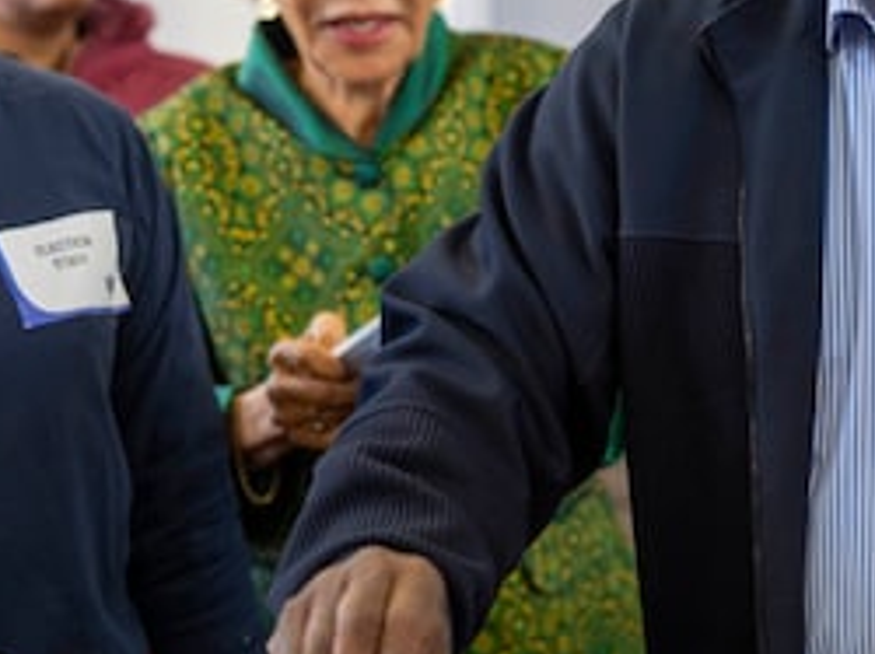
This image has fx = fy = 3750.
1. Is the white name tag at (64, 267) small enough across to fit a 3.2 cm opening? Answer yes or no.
no
